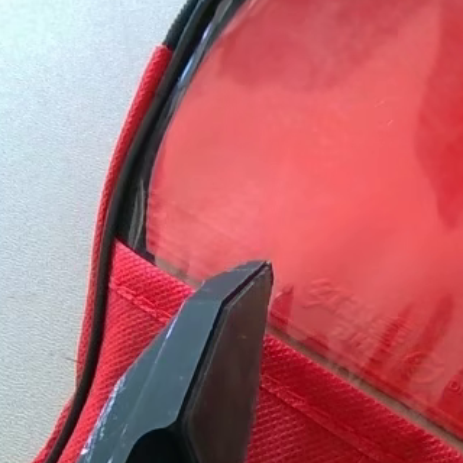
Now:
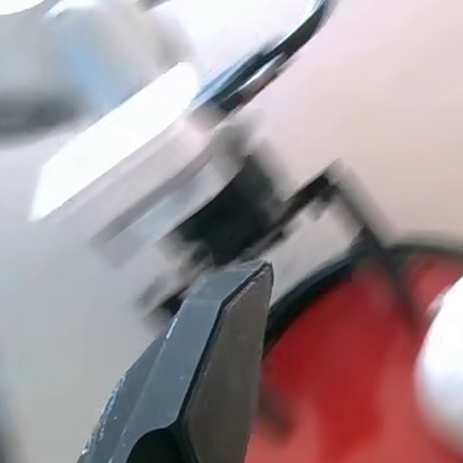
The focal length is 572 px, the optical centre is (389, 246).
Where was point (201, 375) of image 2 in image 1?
on the gripper
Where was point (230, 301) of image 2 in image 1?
on the gripper
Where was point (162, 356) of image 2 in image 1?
on the gripper
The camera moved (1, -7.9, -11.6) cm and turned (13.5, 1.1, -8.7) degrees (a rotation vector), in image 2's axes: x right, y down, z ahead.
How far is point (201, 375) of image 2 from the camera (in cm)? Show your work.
Same point in image 1: it moves with the camera, so can't triangulate
Depth: about 8.7 cm
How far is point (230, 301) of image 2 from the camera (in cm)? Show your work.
Same point in image 1: it moves with the camera, so can't triangulate
Depth: about 10.2 cm
